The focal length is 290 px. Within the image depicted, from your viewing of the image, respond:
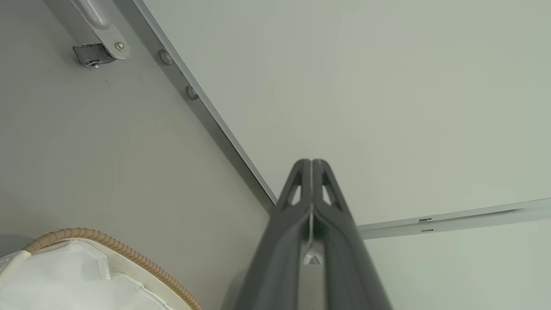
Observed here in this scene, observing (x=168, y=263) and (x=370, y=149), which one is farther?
(x=370, y=149)

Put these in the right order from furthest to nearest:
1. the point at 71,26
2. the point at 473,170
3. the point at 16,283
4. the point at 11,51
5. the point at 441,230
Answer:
the point at 441,230 > the point at 473,170 > the point at 71,26 > the point at 11,51 > the point at 16,283

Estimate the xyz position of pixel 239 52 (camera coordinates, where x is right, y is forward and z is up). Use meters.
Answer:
(-0.074, 0.613, 0.217)

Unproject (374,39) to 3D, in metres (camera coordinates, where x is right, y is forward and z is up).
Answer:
(0.190, 0.530, 0.223)

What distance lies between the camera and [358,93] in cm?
61.0

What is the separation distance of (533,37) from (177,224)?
791mm

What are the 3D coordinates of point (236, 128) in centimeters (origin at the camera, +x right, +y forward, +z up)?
(-9.7, 75.0, 6.9)

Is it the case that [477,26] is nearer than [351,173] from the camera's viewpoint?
Yes

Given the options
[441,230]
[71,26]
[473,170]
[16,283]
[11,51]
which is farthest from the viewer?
[441,230]

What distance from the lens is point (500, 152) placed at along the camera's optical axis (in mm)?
621

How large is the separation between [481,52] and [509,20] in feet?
0.218

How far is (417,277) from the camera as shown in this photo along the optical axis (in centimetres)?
101.5

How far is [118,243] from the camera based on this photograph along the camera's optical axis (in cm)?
37.5

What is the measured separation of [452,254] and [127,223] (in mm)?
941

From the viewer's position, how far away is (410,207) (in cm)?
80.0

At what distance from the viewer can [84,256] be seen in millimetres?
364

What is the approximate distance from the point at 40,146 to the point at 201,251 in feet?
1.261

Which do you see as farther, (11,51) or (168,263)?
(168,263)

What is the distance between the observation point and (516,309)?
1015 millimetres

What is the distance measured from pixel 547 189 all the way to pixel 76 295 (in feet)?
3.289

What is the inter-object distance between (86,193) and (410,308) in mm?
1254

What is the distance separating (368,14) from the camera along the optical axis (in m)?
0.504

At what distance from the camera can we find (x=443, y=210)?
0.779m
